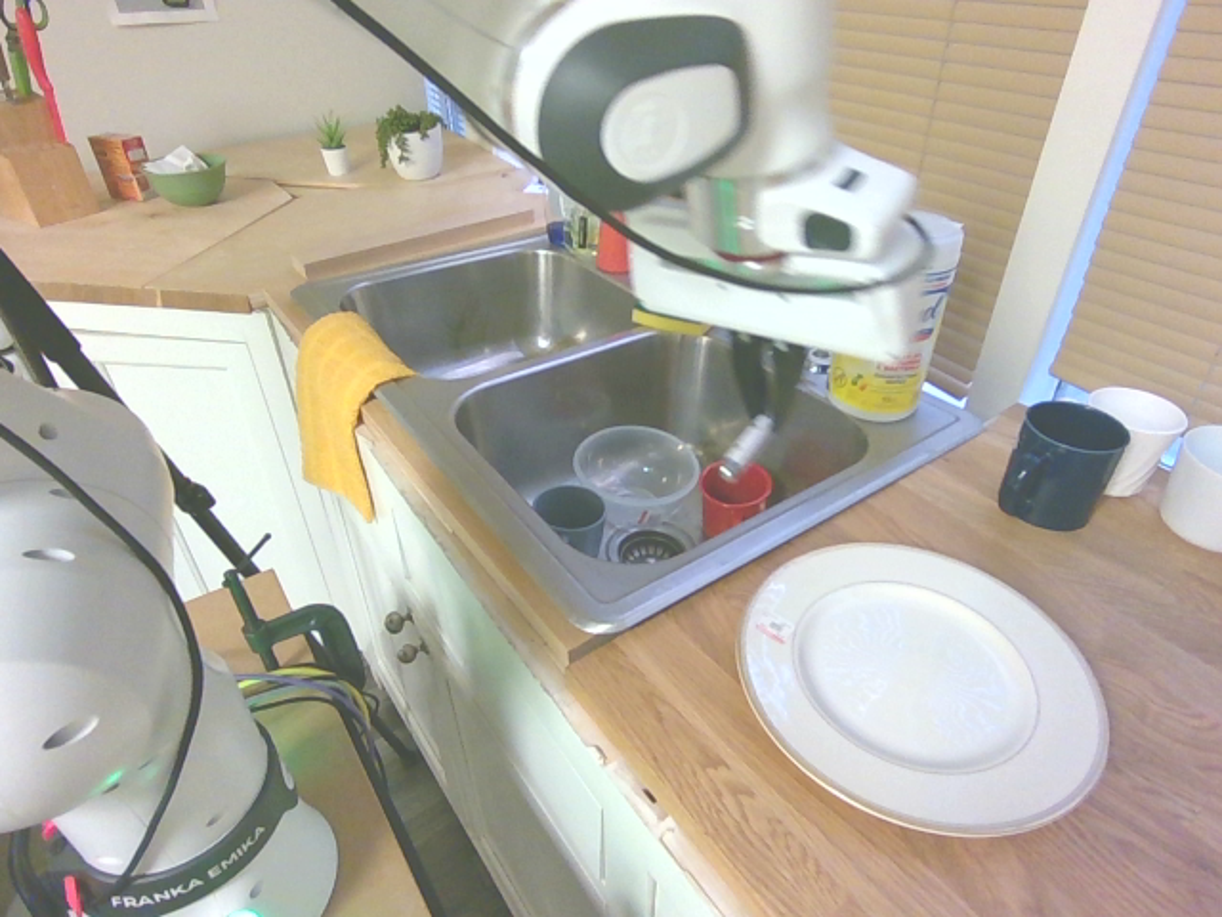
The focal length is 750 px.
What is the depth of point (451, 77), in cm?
40.7
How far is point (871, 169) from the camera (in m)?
0.416
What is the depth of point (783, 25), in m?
0.353
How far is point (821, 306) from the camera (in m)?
0.460
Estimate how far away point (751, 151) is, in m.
0.394
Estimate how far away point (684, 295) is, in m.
0.523
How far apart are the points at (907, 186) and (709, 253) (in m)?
0.127
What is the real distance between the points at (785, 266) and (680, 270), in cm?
7.9
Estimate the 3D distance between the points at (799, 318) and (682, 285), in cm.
8.7
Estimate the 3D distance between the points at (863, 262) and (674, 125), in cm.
13.9
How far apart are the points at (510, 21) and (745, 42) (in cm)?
11.8
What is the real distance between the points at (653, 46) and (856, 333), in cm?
21.5
